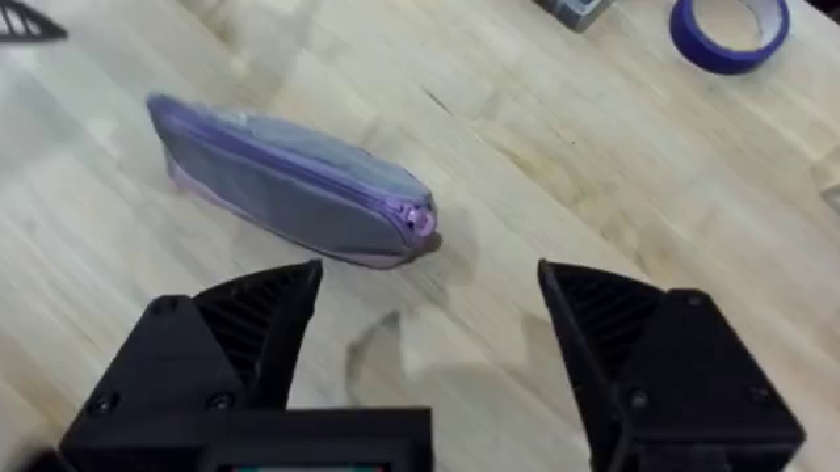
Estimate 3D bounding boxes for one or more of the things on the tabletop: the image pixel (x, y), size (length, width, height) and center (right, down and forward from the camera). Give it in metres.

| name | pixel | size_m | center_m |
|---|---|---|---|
| purple pencil case | [326, 194] | [0.226, 0.072, 0.099] | [-0.097, -0.040, 0.360] |

